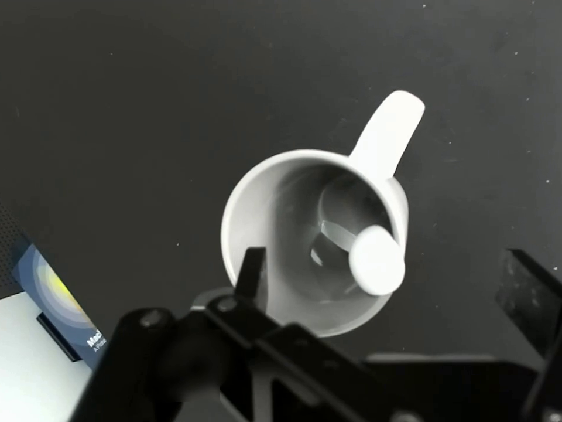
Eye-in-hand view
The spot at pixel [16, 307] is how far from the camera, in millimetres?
832 millimetres
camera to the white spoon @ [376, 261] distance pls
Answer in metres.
0.188 metres
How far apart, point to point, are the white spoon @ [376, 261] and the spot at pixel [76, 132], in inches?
12.7 inches
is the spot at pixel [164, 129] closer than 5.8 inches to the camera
no
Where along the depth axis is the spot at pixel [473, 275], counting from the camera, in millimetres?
292 millimetres
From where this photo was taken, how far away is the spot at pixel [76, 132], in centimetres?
39.8 centimetres
